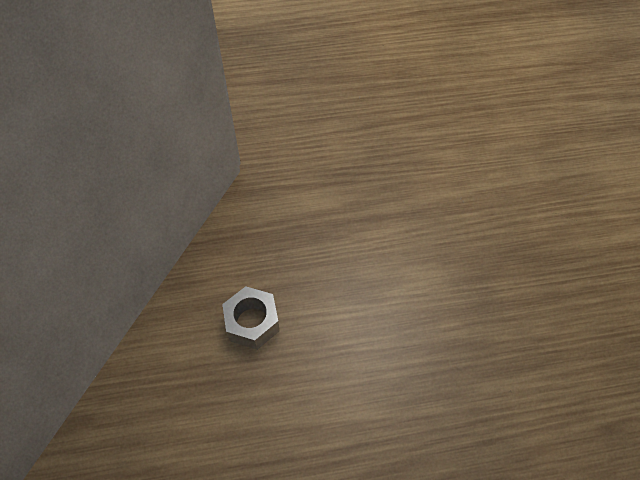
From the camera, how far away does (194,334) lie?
1.063ft

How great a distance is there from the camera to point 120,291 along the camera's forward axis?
299mm

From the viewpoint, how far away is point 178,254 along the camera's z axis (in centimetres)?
35.0

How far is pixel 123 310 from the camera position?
1.018 feet

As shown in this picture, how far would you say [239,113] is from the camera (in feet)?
1.40

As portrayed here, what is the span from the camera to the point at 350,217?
37.3 centimetres

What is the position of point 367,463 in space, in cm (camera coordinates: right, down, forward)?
(2.7, 12.6, 28.5)

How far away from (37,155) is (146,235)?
0.341 feet

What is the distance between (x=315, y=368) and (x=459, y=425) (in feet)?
0.30

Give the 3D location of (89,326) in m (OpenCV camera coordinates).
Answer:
(-0.129, 0.048, 0.283)

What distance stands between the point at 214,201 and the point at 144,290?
0.08 m

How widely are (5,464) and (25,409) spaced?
31 mm

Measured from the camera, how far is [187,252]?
1.167ft

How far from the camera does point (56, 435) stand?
0.954 ft

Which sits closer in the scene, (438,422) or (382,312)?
(438,422)

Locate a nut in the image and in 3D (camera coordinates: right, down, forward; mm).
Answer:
(247, 303), at (-47, 41, 326)

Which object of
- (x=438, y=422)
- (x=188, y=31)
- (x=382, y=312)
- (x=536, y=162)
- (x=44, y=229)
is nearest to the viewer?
(x=44, y=229)

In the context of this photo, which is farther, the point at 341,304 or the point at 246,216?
the point at 246,216
